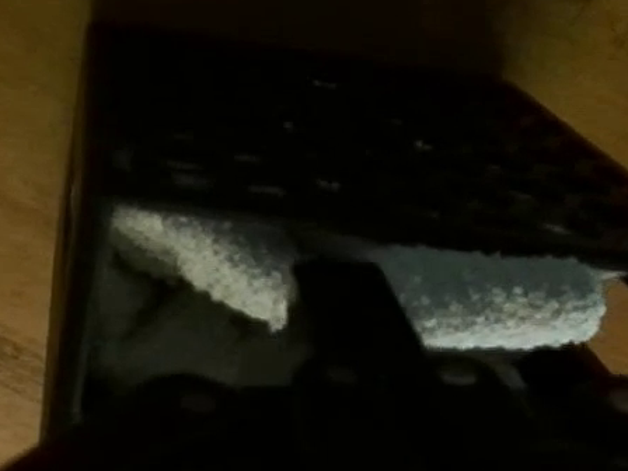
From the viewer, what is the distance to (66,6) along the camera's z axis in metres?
0.300

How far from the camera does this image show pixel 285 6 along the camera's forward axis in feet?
1.029

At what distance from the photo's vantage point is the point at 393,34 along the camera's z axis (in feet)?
1.063

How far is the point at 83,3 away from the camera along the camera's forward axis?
300mm

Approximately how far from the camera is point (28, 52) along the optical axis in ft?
0.994

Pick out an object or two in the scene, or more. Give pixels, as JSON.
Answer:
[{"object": "white towel", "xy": [499, 296]}]

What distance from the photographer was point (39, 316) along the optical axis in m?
0.342
